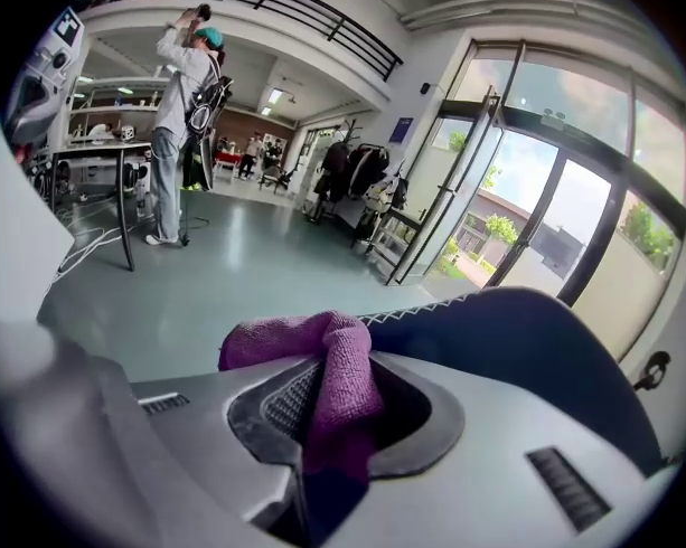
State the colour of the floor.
Grey-green
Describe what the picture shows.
A fisheye view from a gripper holding a purple cloth in a bright, high-ceilinged room, with a person standing near a table on the left and glass doors open to the outdoors on the right.
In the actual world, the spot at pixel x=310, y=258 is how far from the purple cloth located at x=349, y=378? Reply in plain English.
The Euclidean distance from the spot at pixel x=310, y=258 to the purple cloth located at x=349, y=378 measures 5.7 ft.
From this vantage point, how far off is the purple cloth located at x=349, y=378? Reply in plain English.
The distance between the camera and the purple cloth located at x=349, y=378 comes out to 0.3 ft.
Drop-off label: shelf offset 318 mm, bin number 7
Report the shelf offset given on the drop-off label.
318 mm
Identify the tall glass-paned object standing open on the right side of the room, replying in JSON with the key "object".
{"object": "door"}
